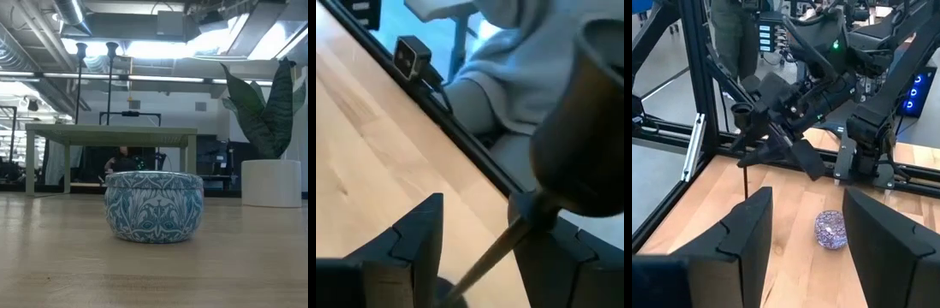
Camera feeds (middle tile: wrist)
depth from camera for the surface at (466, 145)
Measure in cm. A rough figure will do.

The camera is 35 cm from the surface at (466, 145).

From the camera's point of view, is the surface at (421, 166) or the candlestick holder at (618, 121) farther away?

My answer is the surface at (421, 166).

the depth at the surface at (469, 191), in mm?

Estimated at 313 mm.

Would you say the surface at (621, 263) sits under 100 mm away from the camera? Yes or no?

yes

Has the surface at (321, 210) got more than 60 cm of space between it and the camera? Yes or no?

no

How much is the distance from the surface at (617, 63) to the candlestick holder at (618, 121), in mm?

My estimate is 21 mm.

